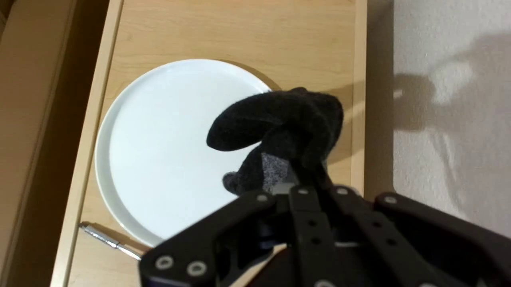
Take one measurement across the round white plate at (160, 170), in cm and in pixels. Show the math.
Physical size ≈ 25.3 cm
Edge pixels: (140, 241), (203, 59)
Size in pixels = √((203 - 140)² + (241 - 59)²) = 193 px
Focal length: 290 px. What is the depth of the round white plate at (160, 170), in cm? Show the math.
Depth = focal length · physical size / size in pixels = 290 · 25.3 / 193 = 38.0 cm
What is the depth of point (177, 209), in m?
0.382
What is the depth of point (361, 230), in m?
0.095
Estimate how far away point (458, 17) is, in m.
0.393
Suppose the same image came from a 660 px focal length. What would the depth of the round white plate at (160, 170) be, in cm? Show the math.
Depth = focal length · physical size / size in pixels = 660 · 25.3 / 193 = 86.5 cm
